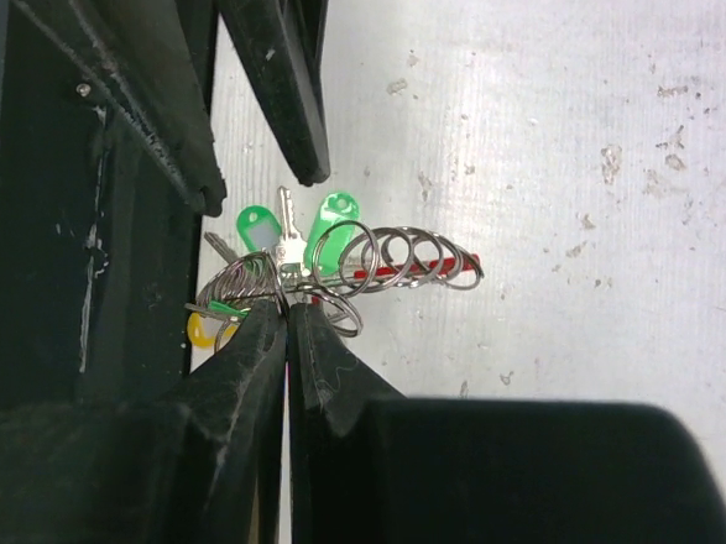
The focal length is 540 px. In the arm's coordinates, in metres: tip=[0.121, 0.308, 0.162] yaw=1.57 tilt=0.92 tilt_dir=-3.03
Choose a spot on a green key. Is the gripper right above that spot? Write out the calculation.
Green key: pixel (338, 209)
Going straight down, the gripper lands at: (330, 290)
Error right in the image: about 0.004 m
Error up in the image: about 0.046 m
Image right, in the arm's axes = (cos(yaw), sin(yaw)) = (cos(1.57), sin(1.57)) = (0.001, 1.000)
Image up, in the arm's axes = (-sin(yaw), cos(yaw)) = (-1.000, 0.001)
Move = error right * image right + error up * image up = 0.004 * (0.001, 1.000) + 0.046 * (-1.000, 0.001) = (-0.046, 0.004) m
Goal = tip + move = (0.121, 0.308) + (-0.046, 0.004) = (0.075, 0.312) m
Distance to move = sqrt((-0.046)^2 + 0.004^2) = 0.046 m
Lined up (within 0.02 m)? 0.046 >= 0.02, so no
